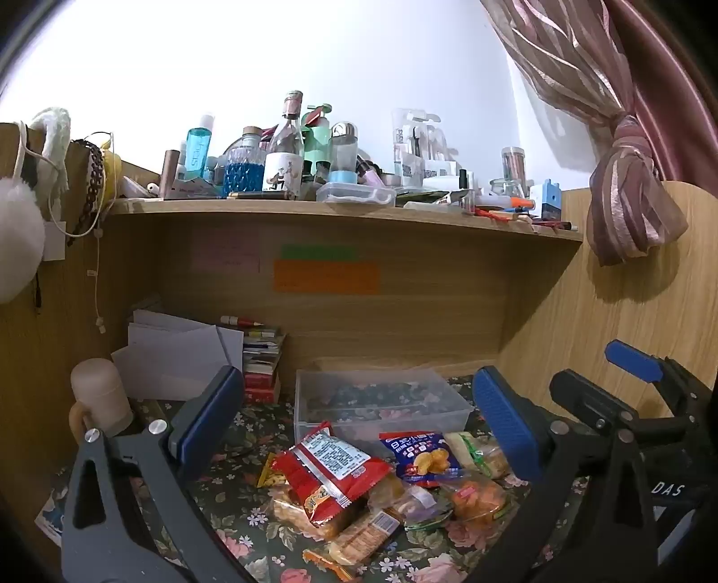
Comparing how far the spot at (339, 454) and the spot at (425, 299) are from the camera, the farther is the spot at (425, 299).
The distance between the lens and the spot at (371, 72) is 47.3 cm.
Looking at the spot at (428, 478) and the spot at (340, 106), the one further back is the spot at (340, 106).
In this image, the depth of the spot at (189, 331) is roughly 36.7 cm.
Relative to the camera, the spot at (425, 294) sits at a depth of 56.3 cm.
